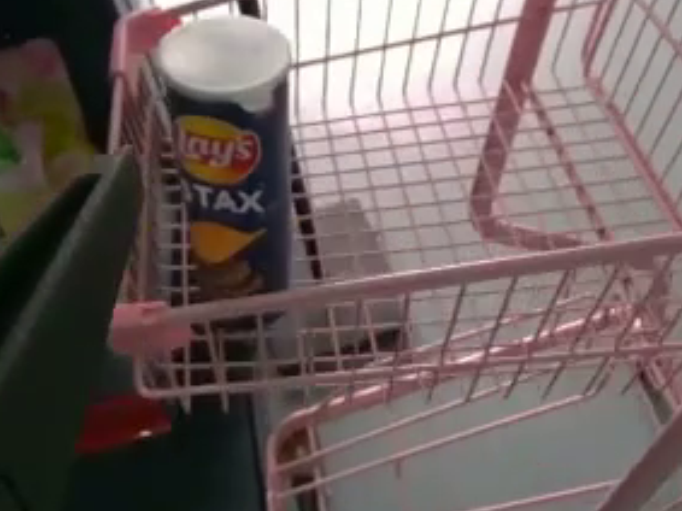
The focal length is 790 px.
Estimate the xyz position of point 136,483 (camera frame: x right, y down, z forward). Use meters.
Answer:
(-0.253, 0.280, 1.007)

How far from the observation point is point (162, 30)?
1.995ft

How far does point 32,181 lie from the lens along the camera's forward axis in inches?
22.44

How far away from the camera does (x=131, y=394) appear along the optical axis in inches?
25.31

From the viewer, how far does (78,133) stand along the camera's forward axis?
66.0 centimetres

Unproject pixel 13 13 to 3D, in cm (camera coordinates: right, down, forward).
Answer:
(-26.1, -19.3, 62.8)

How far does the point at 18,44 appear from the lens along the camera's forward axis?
63.3 cm

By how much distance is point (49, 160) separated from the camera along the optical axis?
0.66 metres

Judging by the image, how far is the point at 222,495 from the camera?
3.232 feet

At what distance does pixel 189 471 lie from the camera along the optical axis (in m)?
1.01

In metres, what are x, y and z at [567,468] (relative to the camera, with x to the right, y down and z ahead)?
(0.309, 0.291, 1.087)

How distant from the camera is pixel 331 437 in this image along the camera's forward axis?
1.14 metres

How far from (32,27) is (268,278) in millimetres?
313
